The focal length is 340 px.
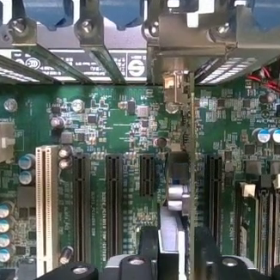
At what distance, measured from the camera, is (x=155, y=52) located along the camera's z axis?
10.9 cm

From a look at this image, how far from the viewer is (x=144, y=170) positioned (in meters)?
0.209

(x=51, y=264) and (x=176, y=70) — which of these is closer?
(x=176, y=70)

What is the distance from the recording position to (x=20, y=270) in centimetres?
21.4

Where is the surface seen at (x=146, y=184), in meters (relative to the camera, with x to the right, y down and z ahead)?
(0.004, 0.027, 0.209)

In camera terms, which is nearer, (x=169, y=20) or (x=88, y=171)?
(x=169, y=20)

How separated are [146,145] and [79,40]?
116 millimetres

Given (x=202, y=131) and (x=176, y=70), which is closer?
(x=176, y=70)

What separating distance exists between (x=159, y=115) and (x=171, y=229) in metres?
0.087

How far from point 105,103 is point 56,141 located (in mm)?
39

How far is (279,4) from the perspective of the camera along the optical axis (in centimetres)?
8.7

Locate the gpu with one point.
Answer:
[176,198]

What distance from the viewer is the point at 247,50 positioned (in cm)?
10.3

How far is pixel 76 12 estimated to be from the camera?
0.321 ft

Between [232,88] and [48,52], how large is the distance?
12.8 cm

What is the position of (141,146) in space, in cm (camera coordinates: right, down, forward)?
(0.1, 0.4, 21.2)

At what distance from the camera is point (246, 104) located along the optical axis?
0.685 ft

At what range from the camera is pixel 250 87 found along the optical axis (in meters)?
0.208
